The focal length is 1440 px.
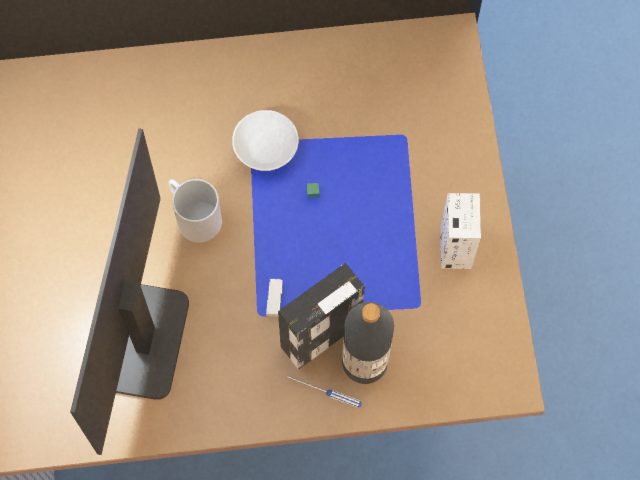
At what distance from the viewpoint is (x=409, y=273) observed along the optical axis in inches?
111.51

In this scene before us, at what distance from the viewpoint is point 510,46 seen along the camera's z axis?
3.969 meters

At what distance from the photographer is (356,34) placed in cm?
302.0

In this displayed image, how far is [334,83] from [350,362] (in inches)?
25.05

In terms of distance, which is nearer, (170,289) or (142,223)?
(142,223)

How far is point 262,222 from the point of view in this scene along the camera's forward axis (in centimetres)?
286.9

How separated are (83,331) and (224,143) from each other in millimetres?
478

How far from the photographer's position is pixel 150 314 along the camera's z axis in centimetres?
279.0

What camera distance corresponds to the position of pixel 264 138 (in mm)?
2930

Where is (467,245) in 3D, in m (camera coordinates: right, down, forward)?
(0.277, 0.010, 2.714)

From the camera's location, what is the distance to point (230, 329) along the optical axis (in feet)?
9.154

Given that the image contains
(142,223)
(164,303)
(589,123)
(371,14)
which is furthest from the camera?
(589,123)

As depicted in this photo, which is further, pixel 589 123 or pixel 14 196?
pixel 589 123

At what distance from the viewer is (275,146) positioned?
2.923 m

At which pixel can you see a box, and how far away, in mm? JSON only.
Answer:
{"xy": [460, 231], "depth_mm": 2680}

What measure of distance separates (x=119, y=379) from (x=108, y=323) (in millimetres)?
318

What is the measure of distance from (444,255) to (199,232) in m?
0.476

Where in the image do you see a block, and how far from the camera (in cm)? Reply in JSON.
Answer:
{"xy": [274, 297], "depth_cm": 279.4}

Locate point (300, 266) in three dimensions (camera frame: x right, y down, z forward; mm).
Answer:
(-38, 52, 2836)
